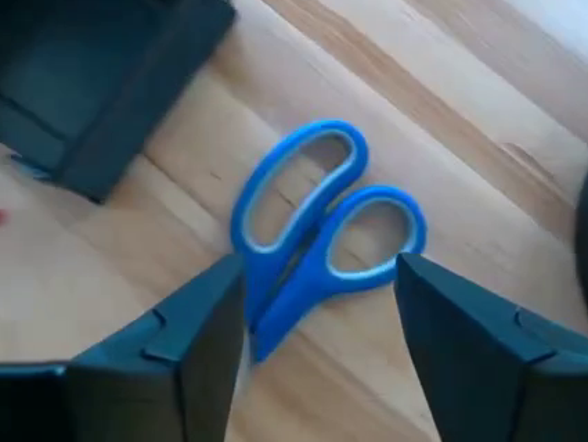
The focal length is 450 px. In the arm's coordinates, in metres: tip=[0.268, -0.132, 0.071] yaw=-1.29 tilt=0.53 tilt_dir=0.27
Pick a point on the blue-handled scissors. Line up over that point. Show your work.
Blue-handled scissors: at (314, 281)
Going straight down, the gripper lands at: (310, 269)
Offset right in the image ≈ 0.002 m
Offset up in the image ≈ -0.005 m
Image right, in the arm's axes = (cos(yaw), sin(yaw)) = (cos(-1.29), sin(-1.29)) = (0.277, -0.961)
Image up, in the arm's axes = (-sin(yaw), cos(yaw)) = (0.961, 0.277)
Move = offset right * image right + offset up * image up = 0.002 * (0.277, -0.961) + (-0.005) * (0.961, 0.277) = (-0.004, -0.003) m
Goal = tip + move = (0.268, -0.132) + (-0.004, -0.003) = (0.264, -0.135) m
Length of the move = sqrt((-0.004)^2 + (-0.003)^2) = 0.005 m
Lined up before moving (within 0.02 m)? 0.005 < 0.02, so yes
